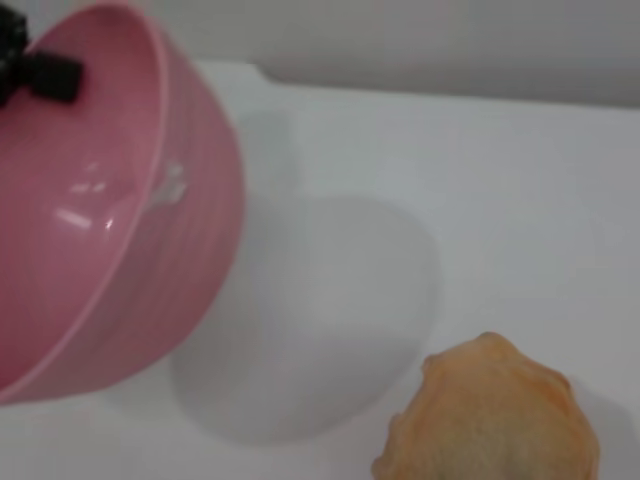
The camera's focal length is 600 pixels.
<question>The surface at x=615, y=312 from the surface at x=596, y=241, distance in mm?</question>
<answer>39 mm</answer>
<question>The surface at x=335, y=286 from the surface at x=623, y=229, distance in mm?</question>
<answer>140 mm</answer>
<question>The surface at x=265, y=306 from the surface at x=594, y=160, distance in mm?</question>
<answer>188 mm</answer>
<question>which one is more distant the surface at x=615, y=312 or the surface at x=594, y=160</question>
<answer>the surface at x=594, y=160</answer>
<question>depth of the surface at x=527, y=299
[mm]</question>
<answer>276 mm</answer>
<question>how far away is the surface at x=265, y=306 from the camera in this shot
[mm]</question>
<answer>323 mm</answer>
<question>Depth of the surface at x=596, y=241 from the viewer in mm?</question>
<answer>285 mm</answer>
